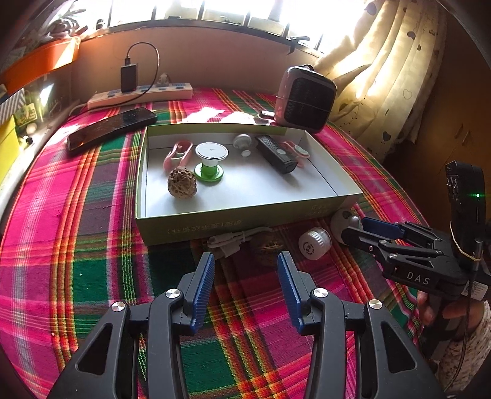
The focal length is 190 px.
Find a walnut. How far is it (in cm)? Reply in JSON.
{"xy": [181, 182], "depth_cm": 15.6}
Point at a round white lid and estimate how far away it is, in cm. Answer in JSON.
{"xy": [314, 243], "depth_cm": 15.0}
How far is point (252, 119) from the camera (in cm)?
33.9
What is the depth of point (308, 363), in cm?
10.2
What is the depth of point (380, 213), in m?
0.247
